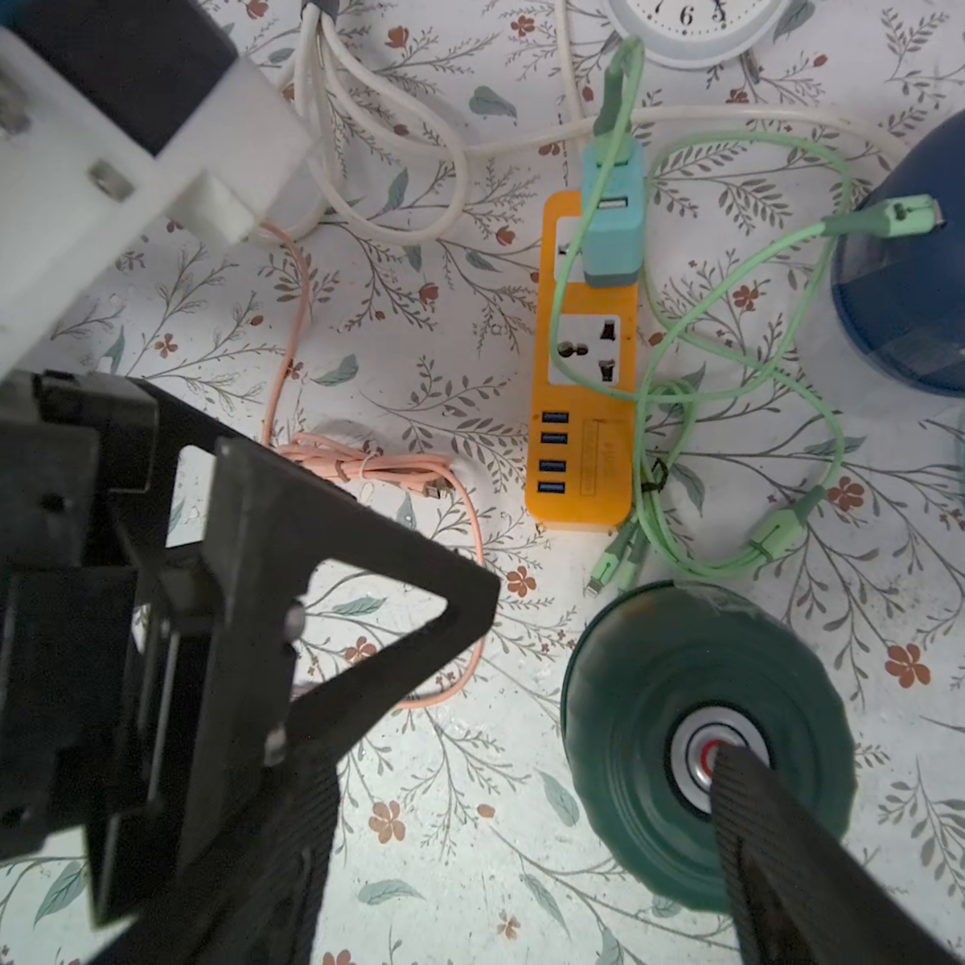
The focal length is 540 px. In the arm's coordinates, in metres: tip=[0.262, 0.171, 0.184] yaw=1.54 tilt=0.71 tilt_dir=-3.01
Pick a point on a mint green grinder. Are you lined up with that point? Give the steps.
Mint green grinder: at (688, 675)
Going straight down, the gripper lands at: (577, 675)
Error right in the picture ≈ 0.038 m
Error up in the picture ≈ 0.011 m
Picture right, in the arm's axes = (cos(yaw), sin(yaw)) = (cos(1.54), sin(1.54)) = (0.031, 1.000)
Picture up, in the arm's axes = (-sin(yaw), cos(yaw)) = (-1.000, 0.031)
Move = error right · picture right + error up · picture up = 0.038 · (0.031, 1.000) + 0.011 · (-1.000, 0.031) = (-0.010, 0.038) m
New position = tip + move = (0.262, 0.171) + (-0.010, 0.038) = (0.252, 0.209) m
Length of the move = √((-0.010)² + 0.038²) = 0.039 m
Lined up (within 0.02 m)? 0.039 ≥ 0.02, so no
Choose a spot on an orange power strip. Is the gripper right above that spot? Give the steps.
Orange power strip: at (581, 424)
Going straight down, the gripper lands at: (577, 675)
Error right in the picture ≈ 0.006 m
Error up in the picture ≈ 0.108 m
Picture right, in the arm's axes = (cos(yaw), sin(yaw)) = (cos(1.54), sin(1.54)) = (0.031, 1.000)
Picture up, in the arm's axes = (-sin(yaw), cos(yaw)) = (-1.000, 0.031)
Move = error right · picture right + error up · picture up = 0.006 · (0.031, 1.000) + 0.108 · (-1.000, 0.031) = (-0.108, 0.009) m
New position = tip + move = (0.262, 0.171) + (-0.108, 0.009) = (0.154, 0.180) m
Length of the move = √((-0.108)² + 0.009²) = 0.108 m
Lined up (within 0.02 m)? 0.108 ≥ 0.02, so no
